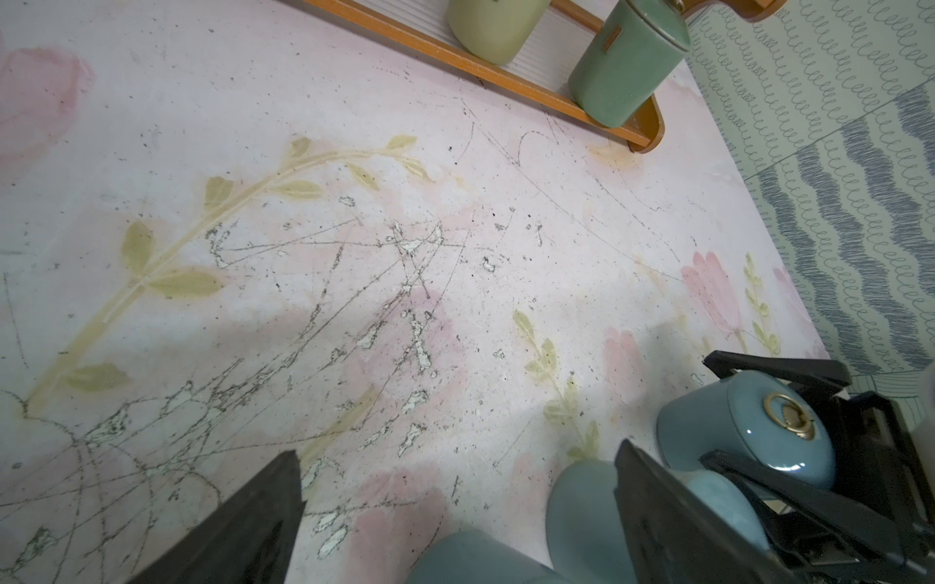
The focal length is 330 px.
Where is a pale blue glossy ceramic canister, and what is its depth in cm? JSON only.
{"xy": [745, 416], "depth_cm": 21.6}
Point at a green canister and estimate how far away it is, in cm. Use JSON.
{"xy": [641, 43], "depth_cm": 28.9}
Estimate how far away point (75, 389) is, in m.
0.138
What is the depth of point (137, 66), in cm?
18.8
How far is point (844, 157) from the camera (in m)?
0.519
